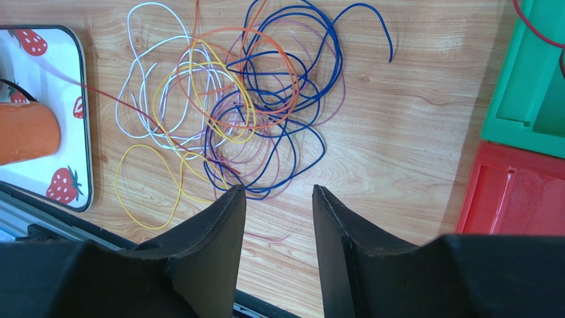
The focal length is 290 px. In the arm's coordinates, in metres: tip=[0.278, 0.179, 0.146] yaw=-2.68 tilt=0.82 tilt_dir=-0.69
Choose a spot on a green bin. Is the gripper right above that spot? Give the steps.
Green bin: pixel (537, 26)
Where the gripper would land: (335, 156)
Error right in the image ≈ 0.128 m
Error up in the image ≈ 0.089 m
Image right, in the arm's axes = (cos(yaw), sin(yaw)) = (cos(-2.68), sin(-2.68)) = (-0.895, -0.445)
Image up, in the arm's axes = (-sin(yaw), cos(yaw)) = (0.445, -0.895)
Move = error right × image right + error up × image up = 0.128 × (-0.895, -0.445) + 0.089 × (0.445, -0.895) = (-0.075, -0.137) m
Target = tip + move = (0.278, 0.179) + (-0.075, -0.137) = (0.203, 0.042) m
Length of the move = √((-0.075)² + (-0.137)²) = 0.156 m
Lined up (within 0.02 m)? 0.156 ≥ 0.02, so no
